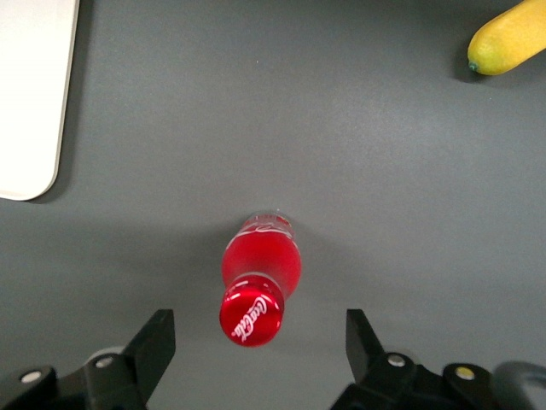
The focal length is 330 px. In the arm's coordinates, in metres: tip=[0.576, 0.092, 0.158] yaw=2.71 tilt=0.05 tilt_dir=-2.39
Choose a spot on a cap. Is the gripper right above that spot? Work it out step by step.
Cap: at (252, 303)
Spot straight below the gripper: (256, 318)
Error right in the image ≈ -0.001 m
Error up in the image ≈ 0.014 m
Image right, in the arm's axes = (cos(yaw), sin(yaw)) = (cos(2.71), sin(2.71)) = (-0.908, 0.418)
Image up, in the arm's axes = (-sin(yaw), cos(yaw)) = (-0.418, -0.908)
Move = error right × image right + error up × image up = -0.001 × (-0.908, 0.418) + 0.014 × (-0.418, -0.908) = (-0.005, -0.013) m
New position = tip + move = (0.576, 0.092) + (-0.005, -0.013) = (0.571, 0.079) m
Distance to move = √((-0.005)² + (-0.013)²) = 0.014 m
Lined up (within 0.02 m)? 0.014 < 0.02, so yes
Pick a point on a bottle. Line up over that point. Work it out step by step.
Bottle: at (260, 260)
Spot straight below the gripper: (256, 318)
Error right in the image ≈ 0.001 m
Error up in the image ≈ 0.021 m
Image right, in the arm's axes = (cos(yaw), sin(yaw)) = (cos(2.71), sin(2.71)) = (-0.908, 0.418)
Image up, in the arm's axes = (-sin(yaw), cos(yaw)) = (-0.418, -0.908)
Move = error right × image right + error up × image up = 0.001 × (-0.908, 0.418) + 0.021 × (-0.418, -0.908) = (-0.010, -0.019) m
New position = tip + move = (0.576, 0.092) + (-0.010, -0.019) = (0.566, 0.073) m
Distance to move = √((-0.010)² + (-0.019)²) = 0.021 m
Lined up already (within 0.02 m)? 0.021 ≥ 0.02, so no
